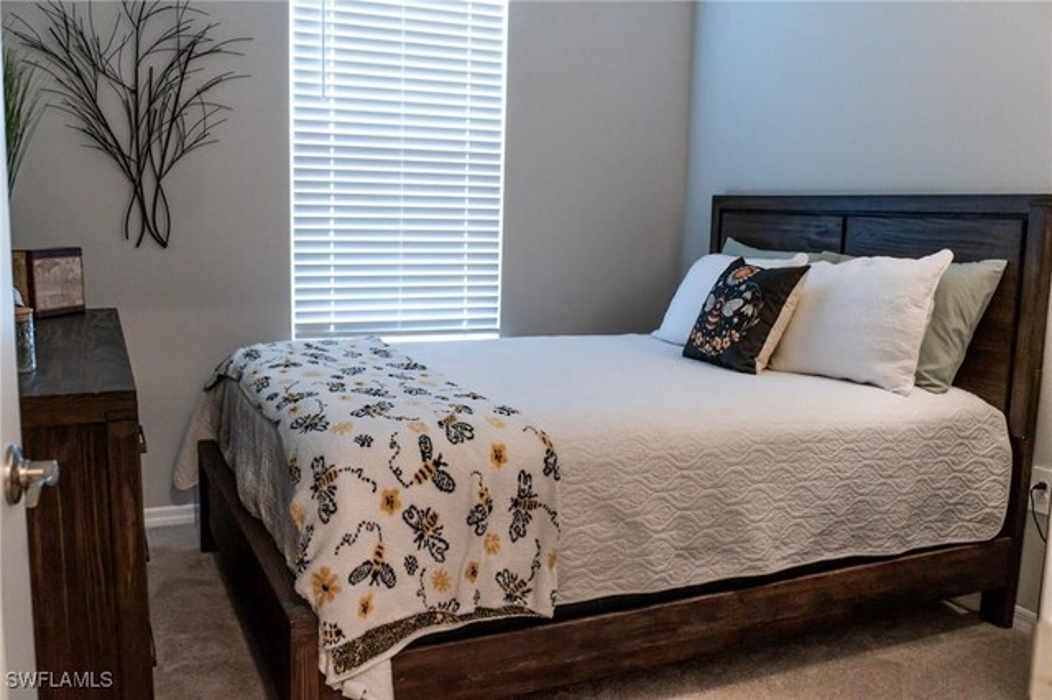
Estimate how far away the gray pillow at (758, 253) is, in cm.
359.6
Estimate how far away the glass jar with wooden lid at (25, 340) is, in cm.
205.5
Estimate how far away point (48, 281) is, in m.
2.826
